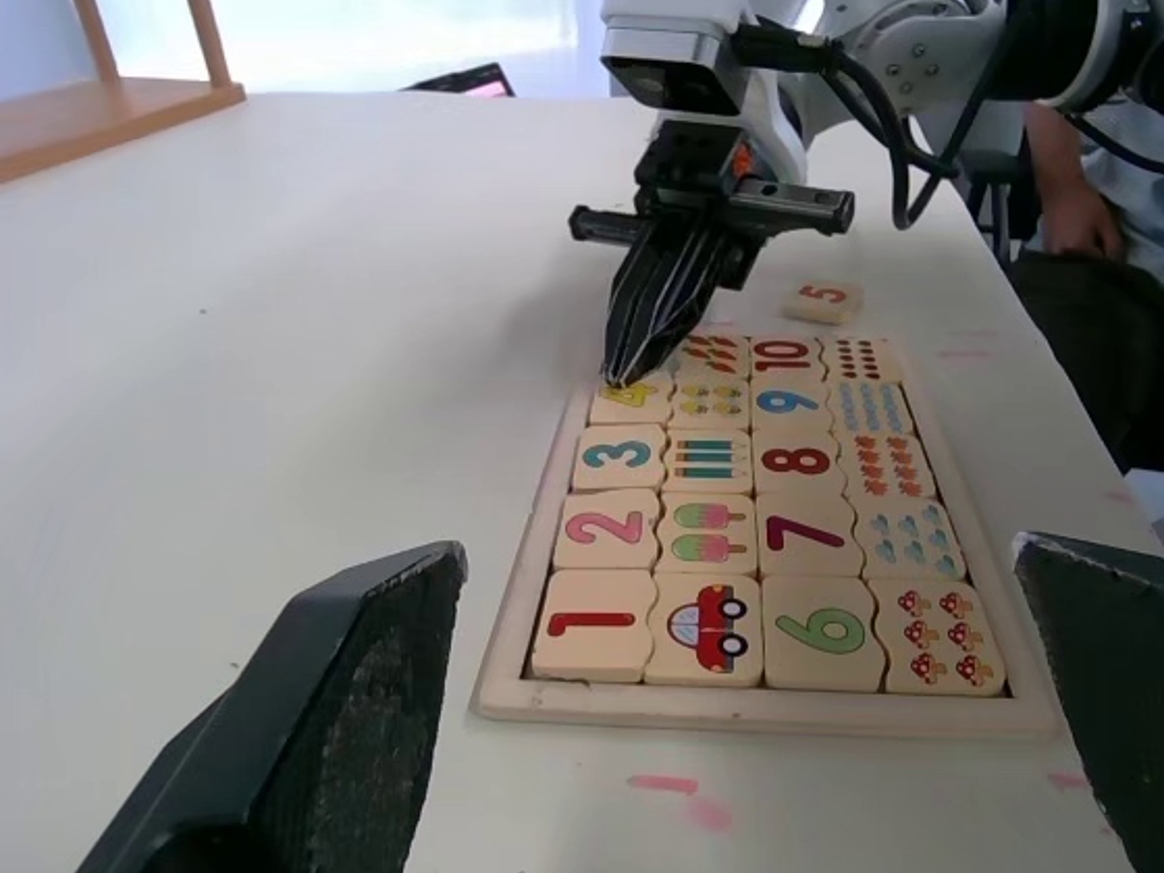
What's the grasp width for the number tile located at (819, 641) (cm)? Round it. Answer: 3 cm
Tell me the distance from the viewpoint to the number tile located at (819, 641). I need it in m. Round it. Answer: 0.20 m
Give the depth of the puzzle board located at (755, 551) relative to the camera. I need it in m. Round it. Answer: 0.23 m
